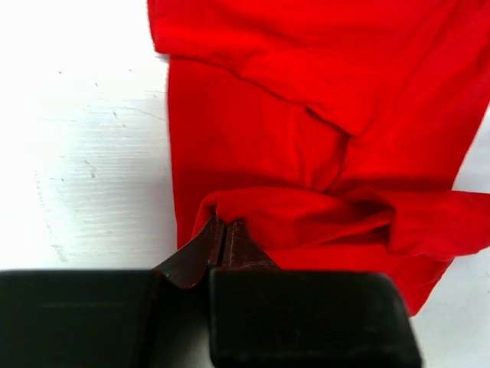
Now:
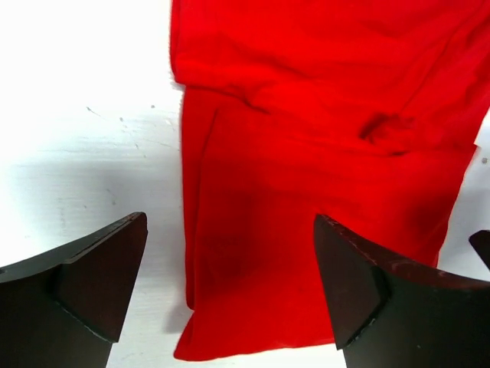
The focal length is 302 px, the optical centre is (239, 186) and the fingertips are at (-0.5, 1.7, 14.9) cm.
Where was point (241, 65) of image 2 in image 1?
[228, 32]
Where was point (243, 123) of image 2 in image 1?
[232, 96]
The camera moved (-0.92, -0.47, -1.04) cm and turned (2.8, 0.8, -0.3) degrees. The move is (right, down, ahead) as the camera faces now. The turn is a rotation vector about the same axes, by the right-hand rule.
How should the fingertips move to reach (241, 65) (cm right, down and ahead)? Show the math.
Same point in image 1: (228, 32)
Lens distortion: small
Without the rotation = (228, 32) rotated by (-2.8, -0.8, 0.3) degrees = (225, 50)
Shift in x = 225 − 241 = -16 px
Pixels from centre = 225 − 239 = -14 px
Depth = (focal length × move right − pixels from centre × move ahead) / shift = (302 × (-0.92) − (-14) × (-1.04)) / (-16) = (-277.84 − 14.56) / (-16) = -292.4 / (-16) = 18.3 cm
Right of the camera = (x − centre x) × depth / focal length = (241 − 239) × 18.3 / 302 = 0.1 cm
Down from the camera = (y − centre y) × depth / focal length = (65 − 186) × 18.3 / 302 = -7.3 cm
From the fingertips = (right, down, depth) − fingertips = (0.1, -7.3, 18.3) − (-0.5, 1.7, 14.9) = (0.6, -9.0, 3.4) cm
Would closing now pinch that exact spot? no
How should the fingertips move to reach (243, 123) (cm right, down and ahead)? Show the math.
Same point in image 1: (232, 96)
Lens distortion: small
Without the rotation = (232, 96) rotated by (-2.8, -0.8, 0.3) degrees = (228, 112)
Shift in x = 228 − 243 = -15 px
Pixels from centre = 228 − 239 = -11 px
Depth = (focal length × move right − pixels from centre × move ahead) / shift = (302 × (-0.92) − (-11) × (-1.04)) / (-15) = (-277.84 − 11.44) / (-15) = -289.28 / (-15) = 19.3 cm
Right of the camera = (x − centre x) × depth / focal length = (243 − 239) × 19.3 / 302 = 0.3 cm
Down from the camera = (y − centre y) × depth / focal length = (123 − 186) × 19.3 / 302 = -4.0 cm
From the fingertips = (right, down, depth) − fingertips = (0.3, -4.0, 19.3) − (-0.5, 1.7, 14.9) = (0.8, -5.7, 4.4) cm
Would closing now pinch that exact spot? no
